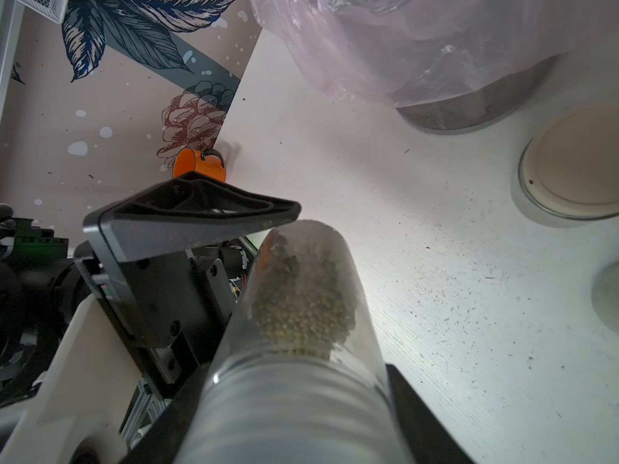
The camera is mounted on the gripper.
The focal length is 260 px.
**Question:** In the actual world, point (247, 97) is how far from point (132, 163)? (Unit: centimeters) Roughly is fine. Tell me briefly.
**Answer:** roughly 31 centimeters

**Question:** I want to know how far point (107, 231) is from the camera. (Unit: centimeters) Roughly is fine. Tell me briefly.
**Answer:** I'd say 11 centimeters.

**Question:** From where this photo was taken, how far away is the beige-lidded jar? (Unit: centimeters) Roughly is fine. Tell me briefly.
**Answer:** That's 21 centimeters.

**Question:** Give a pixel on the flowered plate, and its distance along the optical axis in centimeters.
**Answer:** I don't see the flowered plate anywhere in the frame.

